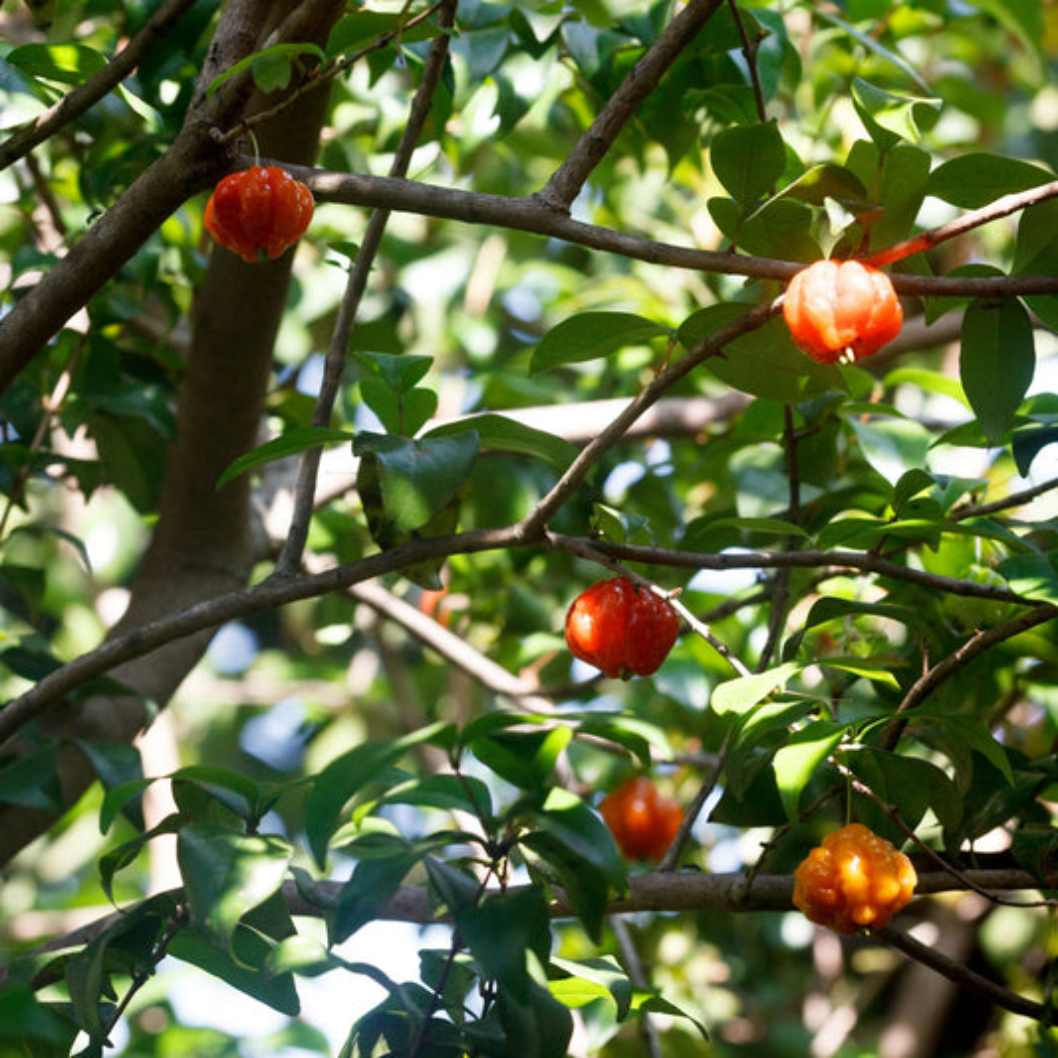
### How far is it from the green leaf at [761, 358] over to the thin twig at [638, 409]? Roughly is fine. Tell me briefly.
About 4 centimeters, straight-line.

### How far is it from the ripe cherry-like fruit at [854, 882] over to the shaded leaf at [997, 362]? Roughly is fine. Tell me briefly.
About 13 centimeters, straight-line.

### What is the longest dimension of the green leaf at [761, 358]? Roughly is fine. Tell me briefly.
Looks like 4 centimeters.

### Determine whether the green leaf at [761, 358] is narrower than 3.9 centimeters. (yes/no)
Yes

